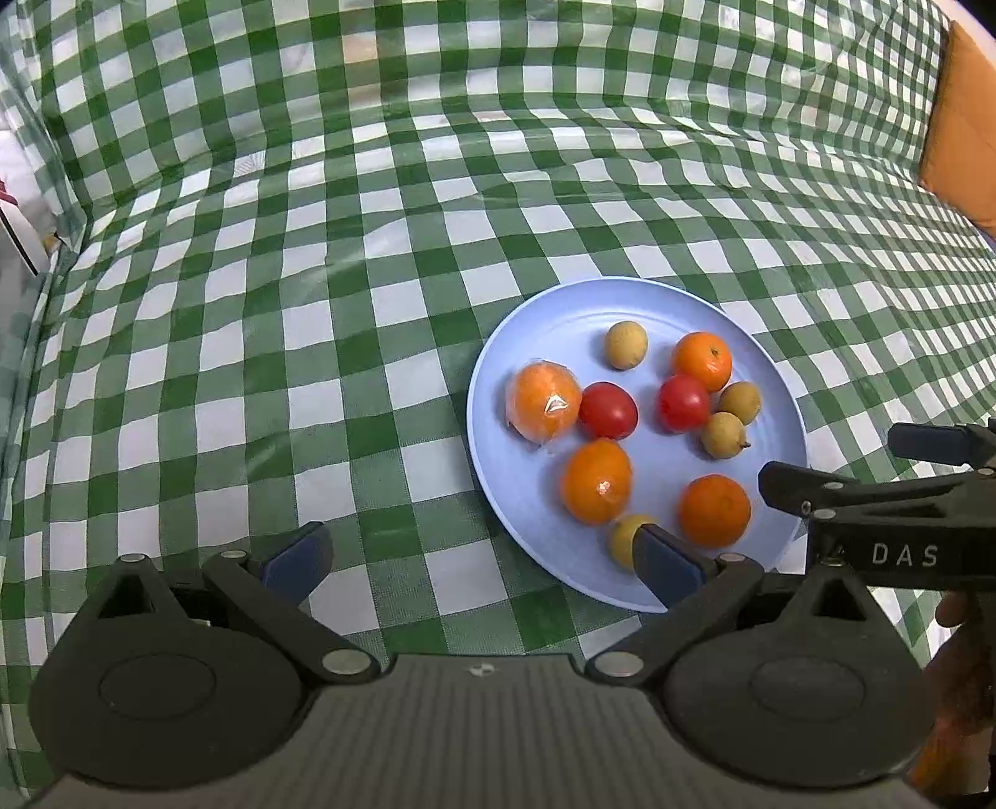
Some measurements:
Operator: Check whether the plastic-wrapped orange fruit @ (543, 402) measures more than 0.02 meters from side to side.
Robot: yes
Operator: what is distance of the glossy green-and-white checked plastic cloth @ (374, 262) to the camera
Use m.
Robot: Seen from the camera, the glossy green-and-white checked plastic cloth @ (374, 262) lies at a depth of 0.293 meters.
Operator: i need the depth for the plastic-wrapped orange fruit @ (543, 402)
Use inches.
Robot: The plastic-wrapped orange fruit @ (543, 402) lies at roughly 8.6 inches from the camera.
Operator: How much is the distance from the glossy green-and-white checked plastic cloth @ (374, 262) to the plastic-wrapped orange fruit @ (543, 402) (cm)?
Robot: The glossy green-and-white checked plastic cloth @ (374, 262) and the plastic-wrapped orange fruit @ (543, 402) sit about 16.0 centimeters from each other.
